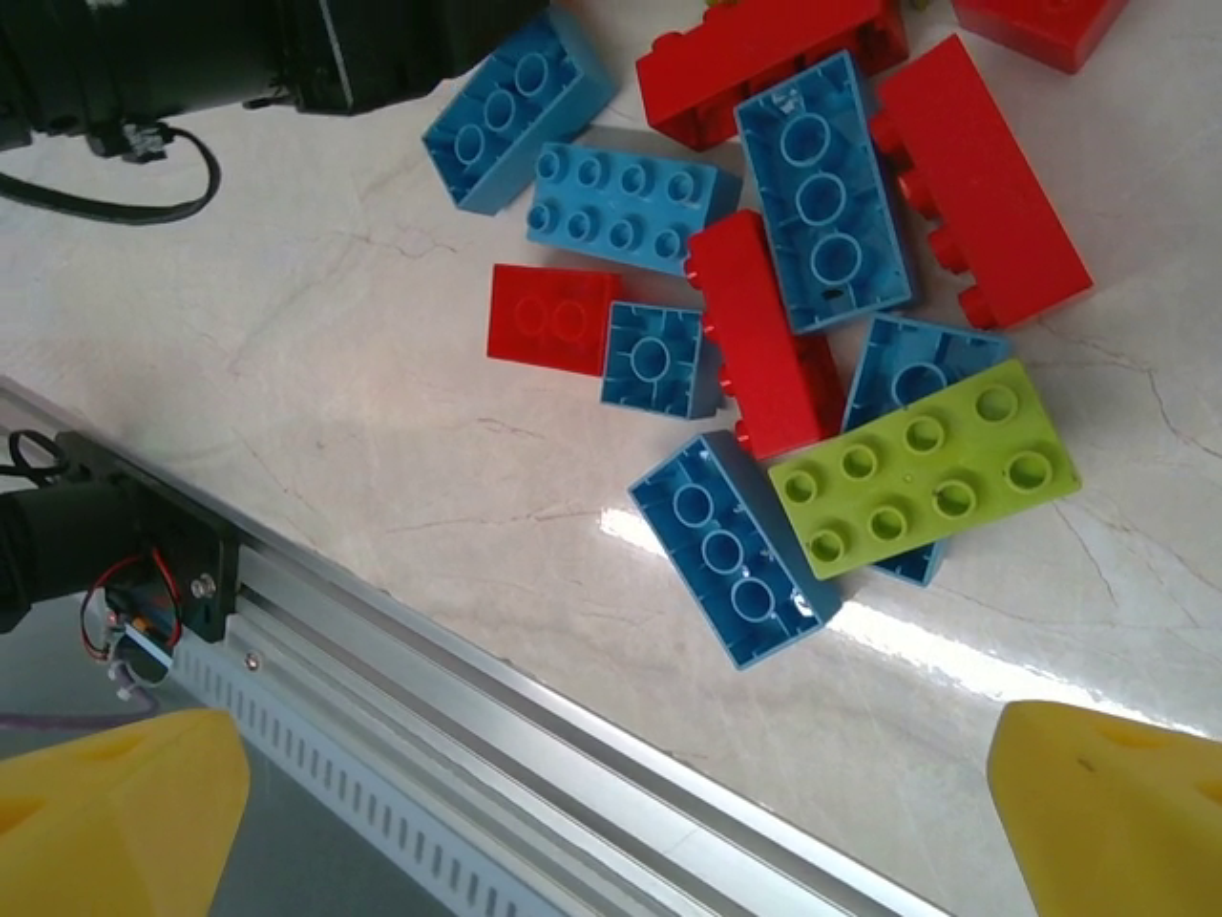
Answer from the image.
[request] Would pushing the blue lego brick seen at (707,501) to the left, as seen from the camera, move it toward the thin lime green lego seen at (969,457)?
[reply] No.
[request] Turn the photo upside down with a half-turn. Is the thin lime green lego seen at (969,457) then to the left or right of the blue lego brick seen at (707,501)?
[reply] Left.
